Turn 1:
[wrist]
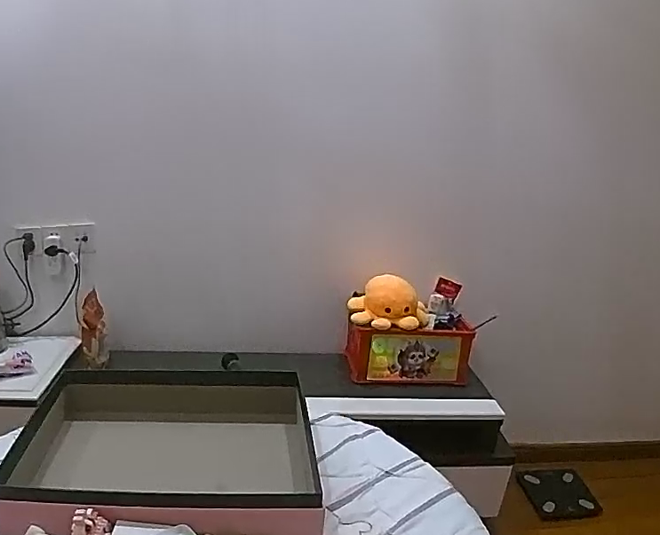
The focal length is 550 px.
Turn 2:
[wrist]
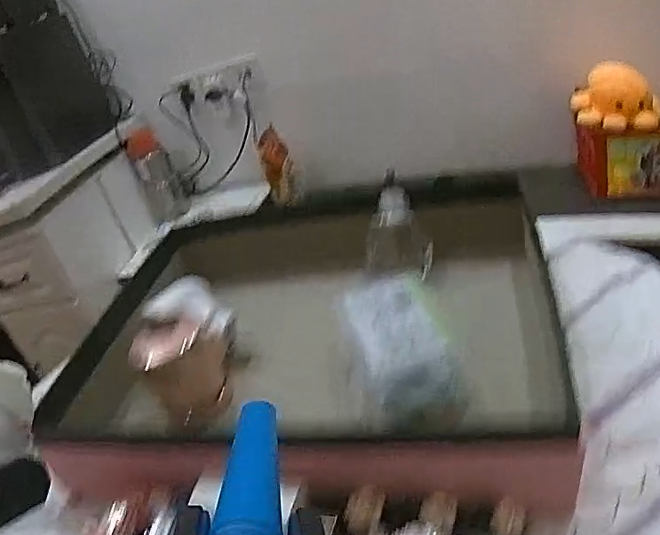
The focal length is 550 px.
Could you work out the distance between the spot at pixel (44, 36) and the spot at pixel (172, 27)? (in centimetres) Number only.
32
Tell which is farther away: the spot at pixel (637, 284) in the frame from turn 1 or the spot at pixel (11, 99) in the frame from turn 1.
spot at pixel (637, 284) in the frame from turn 1
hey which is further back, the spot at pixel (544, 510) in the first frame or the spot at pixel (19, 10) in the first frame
spot at pixel (544, 510) in the first frame
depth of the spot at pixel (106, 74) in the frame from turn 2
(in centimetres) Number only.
139
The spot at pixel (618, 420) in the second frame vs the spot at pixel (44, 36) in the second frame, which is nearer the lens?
spot at pixel (618, 420) in the second frame
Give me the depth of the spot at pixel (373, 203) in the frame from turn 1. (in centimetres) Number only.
157
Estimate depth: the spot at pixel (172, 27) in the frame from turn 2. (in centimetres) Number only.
129
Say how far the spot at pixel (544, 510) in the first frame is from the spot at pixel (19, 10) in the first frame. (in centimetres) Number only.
220
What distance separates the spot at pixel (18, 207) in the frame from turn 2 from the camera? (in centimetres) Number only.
101
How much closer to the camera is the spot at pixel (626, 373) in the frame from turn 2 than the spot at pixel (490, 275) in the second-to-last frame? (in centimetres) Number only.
140
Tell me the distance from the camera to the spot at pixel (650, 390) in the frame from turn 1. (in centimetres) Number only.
185
